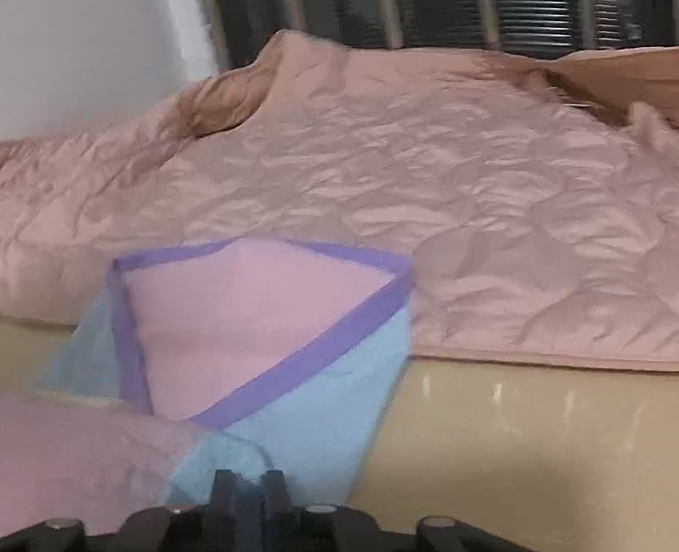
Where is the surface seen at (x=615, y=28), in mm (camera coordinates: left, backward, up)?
(-424, -685, 378)

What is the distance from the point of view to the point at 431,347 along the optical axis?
260mm

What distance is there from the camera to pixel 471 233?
361mm

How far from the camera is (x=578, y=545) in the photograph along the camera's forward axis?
15.7 centimetres

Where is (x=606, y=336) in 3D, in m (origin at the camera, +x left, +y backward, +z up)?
(-0.128, -0.236, -0.024)

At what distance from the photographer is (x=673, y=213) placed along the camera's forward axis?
31.9cm

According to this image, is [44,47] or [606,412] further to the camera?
[44,47]

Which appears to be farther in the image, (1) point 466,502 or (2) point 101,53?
(2) point 101,53

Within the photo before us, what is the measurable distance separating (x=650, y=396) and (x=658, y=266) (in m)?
0.10

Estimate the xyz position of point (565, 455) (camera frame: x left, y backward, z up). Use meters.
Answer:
(-0.091, -0.192, -0.066)

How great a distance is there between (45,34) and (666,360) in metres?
0.80

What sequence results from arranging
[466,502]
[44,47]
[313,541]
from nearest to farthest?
[313,541]
[466,502]
[44,47]

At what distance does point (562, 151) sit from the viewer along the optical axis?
0.47 metres

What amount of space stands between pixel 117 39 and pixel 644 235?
80.2 centimetres

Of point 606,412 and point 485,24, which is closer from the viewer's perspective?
point 606,412

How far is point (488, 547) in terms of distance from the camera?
8.0 centimetres

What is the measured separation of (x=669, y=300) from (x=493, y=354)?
10.4cm

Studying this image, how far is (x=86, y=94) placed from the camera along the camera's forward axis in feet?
2.37

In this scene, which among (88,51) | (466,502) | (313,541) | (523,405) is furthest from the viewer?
(88,51)

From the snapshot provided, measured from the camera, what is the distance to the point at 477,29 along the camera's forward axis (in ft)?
2.35

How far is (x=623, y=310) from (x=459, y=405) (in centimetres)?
10.3

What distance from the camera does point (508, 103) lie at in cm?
64.8

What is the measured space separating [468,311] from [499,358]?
0.137 ft
